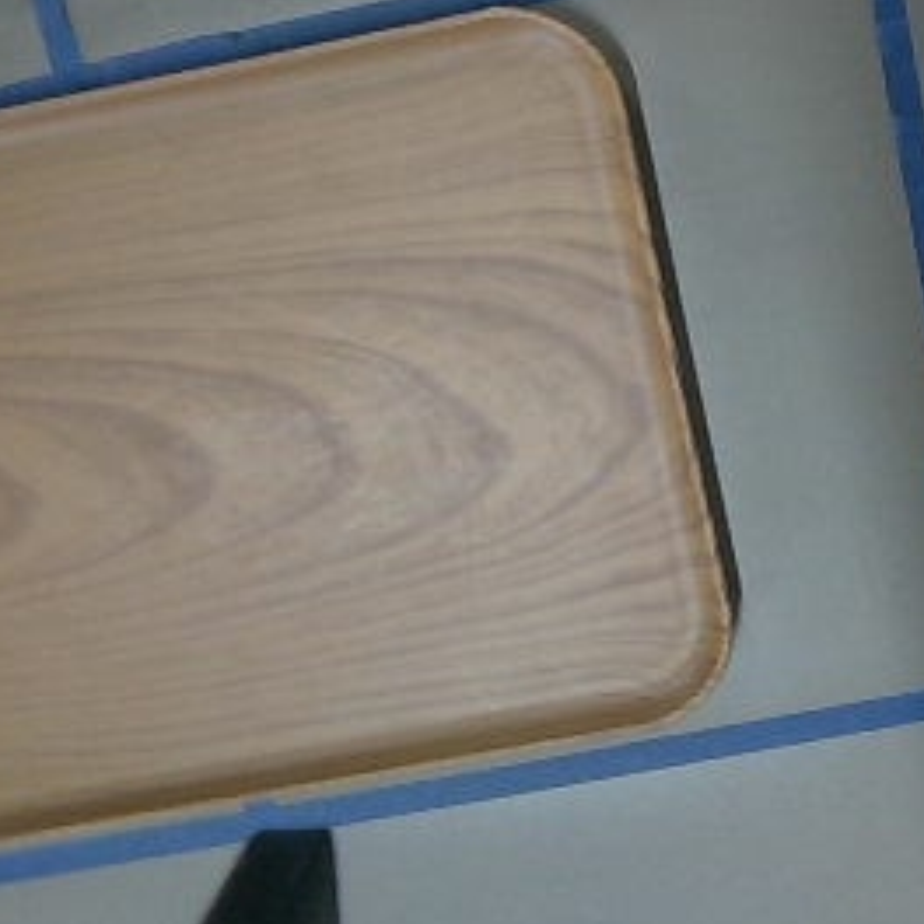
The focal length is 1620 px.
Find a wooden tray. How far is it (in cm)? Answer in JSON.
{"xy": [201, 435], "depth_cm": 49.8}
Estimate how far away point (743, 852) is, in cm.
51.7
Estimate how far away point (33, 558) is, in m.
0.51
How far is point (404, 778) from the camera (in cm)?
51.5
